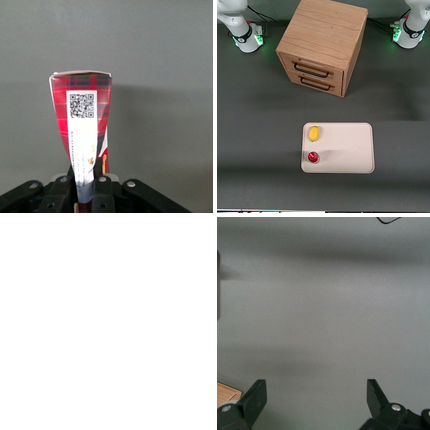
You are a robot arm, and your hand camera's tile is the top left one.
depth to the box at (x=83, y=120): 10.8cm
more distant: point (x=88, y=11) or point (x=108, y=132): point (x=108, y=132)
measured depth of point (x=184, y=179): 49.1cm
camera-to-point (x=189, y=122) distance: 43.4cm
